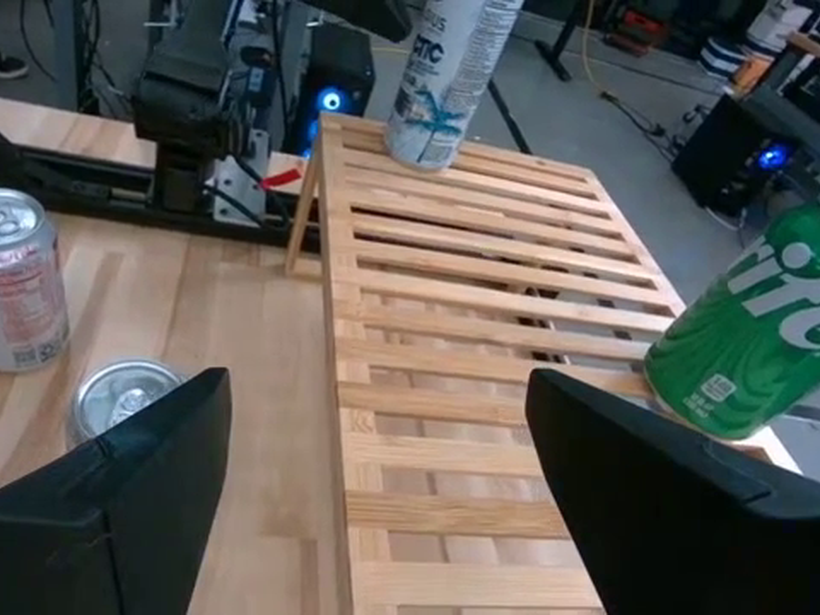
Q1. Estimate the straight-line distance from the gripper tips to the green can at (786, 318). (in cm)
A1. Around 22.2 cm, I'd say.

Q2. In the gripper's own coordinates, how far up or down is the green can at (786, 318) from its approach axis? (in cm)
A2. In the gripper's own frame, the vertical correction needed to align with the green can at (786, 318) is 3.4 cm down.

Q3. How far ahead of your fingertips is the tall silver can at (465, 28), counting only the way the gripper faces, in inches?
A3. About 11.2 in along the axis.

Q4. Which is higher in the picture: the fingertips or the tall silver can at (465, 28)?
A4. In the picture, the tall silver can at (465, 28) appears higher than the fingertips.

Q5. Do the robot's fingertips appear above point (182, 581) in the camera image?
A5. Yes.

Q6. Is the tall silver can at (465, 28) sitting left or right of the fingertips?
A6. Going by the photo, right.

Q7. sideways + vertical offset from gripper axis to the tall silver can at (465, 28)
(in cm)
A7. Move the gripper 6.5 cm to the right and 9.4 cm up.

